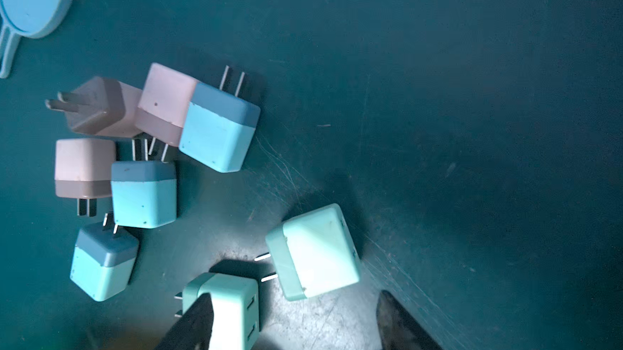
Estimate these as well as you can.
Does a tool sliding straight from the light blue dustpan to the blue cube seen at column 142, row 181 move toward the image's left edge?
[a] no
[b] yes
[a] no
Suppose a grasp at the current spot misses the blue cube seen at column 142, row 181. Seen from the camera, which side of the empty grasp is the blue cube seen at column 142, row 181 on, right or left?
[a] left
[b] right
[a] left
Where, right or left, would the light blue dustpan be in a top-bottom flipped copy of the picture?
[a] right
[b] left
[b] left
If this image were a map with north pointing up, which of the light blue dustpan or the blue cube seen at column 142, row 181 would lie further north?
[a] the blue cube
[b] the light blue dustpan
[b] the light blue dustpan
